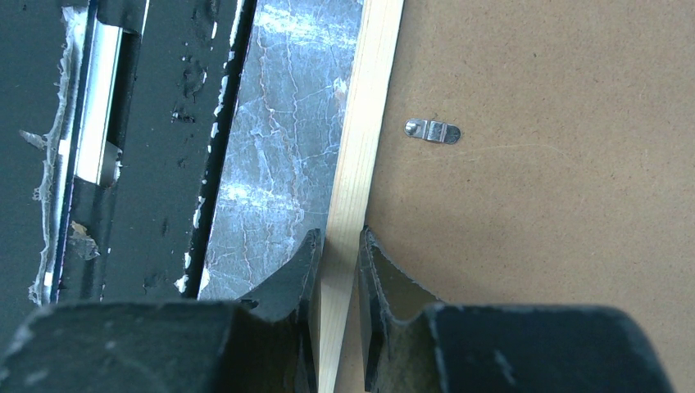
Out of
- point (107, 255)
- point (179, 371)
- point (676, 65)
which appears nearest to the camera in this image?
point (179, 371)

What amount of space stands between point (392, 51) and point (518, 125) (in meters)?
0.060

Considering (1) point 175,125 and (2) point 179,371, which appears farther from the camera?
(1) point 175,125

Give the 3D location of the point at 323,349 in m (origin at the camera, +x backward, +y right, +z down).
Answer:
(-0.161, -0.010, 0.069)

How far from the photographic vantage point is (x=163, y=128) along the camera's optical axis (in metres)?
0.156

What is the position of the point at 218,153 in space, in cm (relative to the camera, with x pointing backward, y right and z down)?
(-15.8, -5.7, -2.0)

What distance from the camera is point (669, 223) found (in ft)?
0.487

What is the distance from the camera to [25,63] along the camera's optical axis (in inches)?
5.87

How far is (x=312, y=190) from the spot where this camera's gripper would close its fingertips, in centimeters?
2.6

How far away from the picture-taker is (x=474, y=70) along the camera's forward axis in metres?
0.142

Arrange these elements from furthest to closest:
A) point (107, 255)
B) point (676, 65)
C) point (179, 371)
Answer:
point (107, 255) → point (676, 65) → point (179, 371)

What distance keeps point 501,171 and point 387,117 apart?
0.174 feet

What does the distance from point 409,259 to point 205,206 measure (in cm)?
9.5

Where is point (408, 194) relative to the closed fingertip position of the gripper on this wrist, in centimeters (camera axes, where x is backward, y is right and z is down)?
(-0.1, 2.8, -1.8)

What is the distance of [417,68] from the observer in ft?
0.468

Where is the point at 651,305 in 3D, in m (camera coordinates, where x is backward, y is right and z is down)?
(-0.155, 0.135, 0.048)

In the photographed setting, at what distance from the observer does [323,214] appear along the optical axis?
162 millimetres

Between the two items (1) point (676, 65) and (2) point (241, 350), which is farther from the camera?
(1) point (676, 65)

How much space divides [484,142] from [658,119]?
70 mm

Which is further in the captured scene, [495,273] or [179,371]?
[495,273]

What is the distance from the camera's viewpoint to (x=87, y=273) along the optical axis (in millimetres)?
167

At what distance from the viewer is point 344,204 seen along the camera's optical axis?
15.0 cm

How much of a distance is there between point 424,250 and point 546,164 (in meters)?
0.062

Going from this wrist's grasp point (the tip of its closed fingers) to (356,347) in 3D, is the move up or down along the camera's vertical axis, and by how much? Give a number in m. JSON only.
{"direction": "down", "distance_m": 0.053}

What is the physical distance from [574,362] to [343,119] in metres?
0.134

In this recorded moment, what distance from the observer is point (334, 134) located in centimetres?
15.6

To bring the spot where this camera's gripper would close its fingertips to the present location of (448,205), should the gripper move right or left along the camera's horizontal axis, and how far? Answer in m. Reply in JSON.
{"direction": "right", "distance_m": 0.045}
